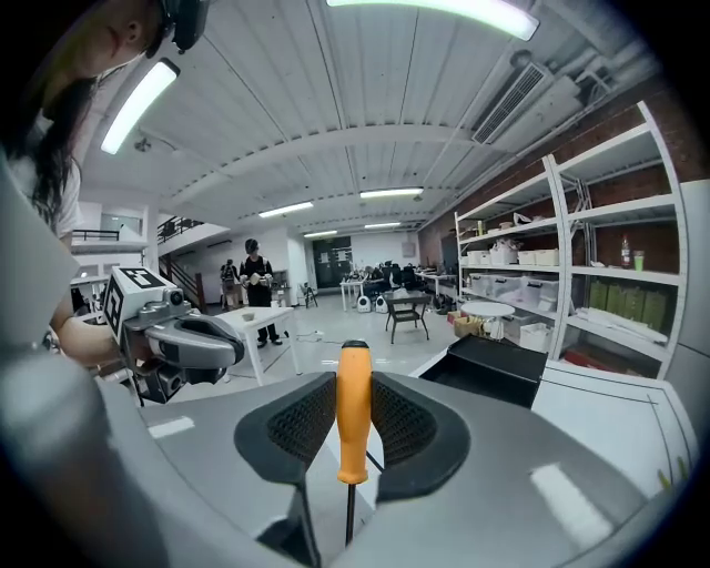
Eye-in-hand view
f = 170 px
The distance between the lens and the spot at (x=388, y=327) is 299.7 centimeters.
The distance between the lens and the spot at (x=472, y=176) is 280.0 centimeters.
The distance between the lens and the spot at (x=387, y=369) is 173.1 centimeters.
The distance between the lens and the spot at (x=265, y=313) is 154.2 centimeters.
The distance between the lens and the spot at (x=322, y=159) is 228.3 centimeters.
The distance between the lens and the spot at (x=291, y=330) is 168.0 centimeters.
